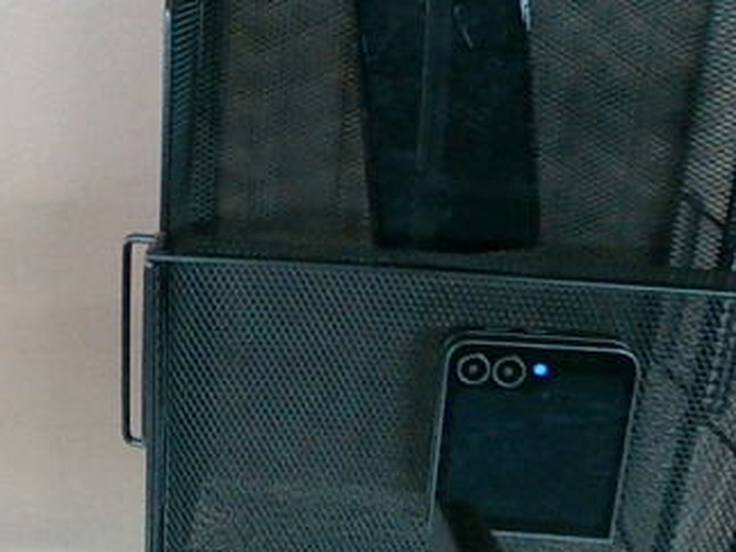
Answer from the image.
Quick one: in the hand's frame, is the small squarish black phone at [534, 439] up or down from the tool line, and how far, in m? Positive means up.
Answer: -0.05
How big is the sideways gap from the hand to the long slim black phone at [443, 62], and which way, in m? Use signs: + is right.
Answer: +0.10
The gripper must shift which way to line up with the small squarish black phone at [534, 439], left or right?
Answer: right
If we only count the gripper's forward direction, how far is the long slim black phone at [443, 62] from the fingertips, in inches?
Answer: 8
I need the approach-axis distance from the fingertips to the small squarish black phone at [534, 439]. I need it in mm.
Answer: 165
